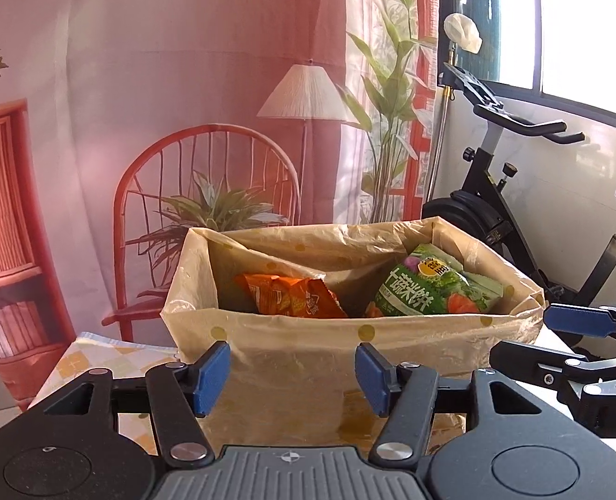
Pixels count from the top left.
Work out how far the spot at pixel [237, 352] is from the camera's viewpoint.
Somewhere near 19.2 cm.

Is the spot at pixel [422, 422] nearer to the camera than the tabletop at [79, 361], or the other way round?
The spot at pixel [422, 422] is nearer.

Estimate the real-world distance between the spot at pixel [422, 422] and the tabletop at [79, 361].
53.2 cm or so.

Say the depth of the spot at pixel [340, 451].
It's 5.9 cm away.

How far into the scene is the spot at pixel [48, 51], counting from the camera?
Looks like 35.7 cm.

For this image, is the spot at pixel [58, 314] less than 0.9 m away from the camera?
yes

